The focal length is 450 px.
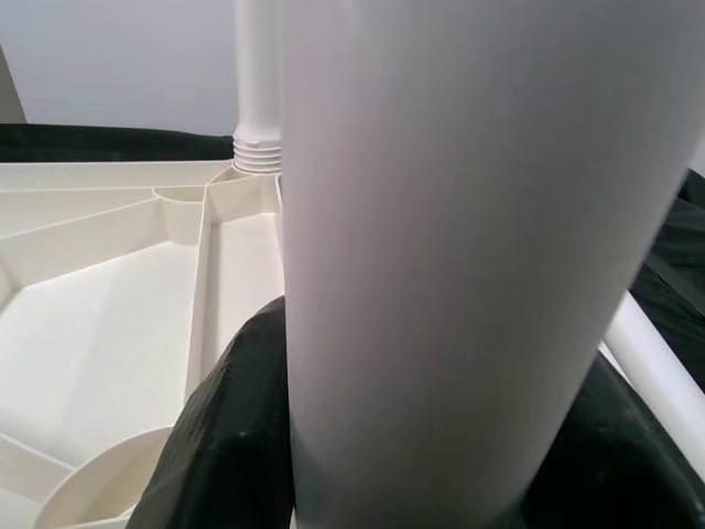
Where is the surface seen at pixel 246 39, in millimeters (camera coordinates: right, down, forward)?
(-88, -180, 360)

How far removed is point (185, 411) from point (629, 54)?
0.218ft

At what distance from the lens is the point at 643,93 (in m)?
0.043

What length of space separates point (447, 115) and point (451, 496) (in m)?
0.046

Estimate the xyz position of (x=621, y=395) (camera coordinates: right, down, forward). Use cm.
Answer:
(3.7, 1.9, 6.1)

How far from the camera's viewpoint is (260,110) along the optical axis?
1.215 feet

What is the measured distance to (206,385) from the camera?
2.49 inches

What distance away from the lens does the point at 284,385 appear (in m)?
0.060

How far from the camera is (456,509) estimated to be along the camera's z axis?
0.187 ft

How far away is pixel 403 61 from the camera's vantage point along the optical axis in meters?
0.044

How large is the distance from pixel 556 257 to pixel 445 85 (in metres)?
0.022

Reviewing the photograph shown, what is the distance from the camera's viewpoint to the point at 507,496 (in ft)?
0.191

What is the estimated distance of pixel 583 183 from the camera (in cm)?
4.6

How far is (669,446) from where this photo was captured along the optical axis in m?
0.059

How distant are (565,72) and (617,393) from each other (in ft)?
0.145

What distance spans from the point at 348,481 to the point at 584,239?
0.041 metres

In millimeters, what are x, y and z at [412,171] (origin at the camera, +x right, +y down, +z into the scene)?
(6, -9, 47)

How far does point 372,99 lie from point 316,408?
0.037 meters
